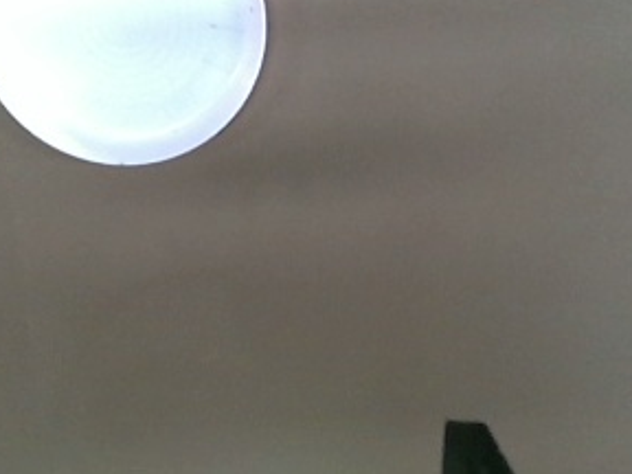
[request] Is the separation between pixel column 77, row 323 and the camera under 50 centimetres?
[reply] no
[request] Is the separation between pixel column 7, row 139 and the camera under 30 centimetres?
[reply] no
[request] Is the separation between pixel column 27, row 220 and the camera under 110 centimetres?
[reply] yes
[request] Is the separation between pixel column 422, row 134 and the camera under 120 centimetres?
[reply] yes
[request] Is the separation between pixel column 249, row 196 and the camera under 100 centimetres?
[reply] yes
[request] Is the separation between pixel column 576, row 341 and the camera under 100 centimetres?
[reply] yes
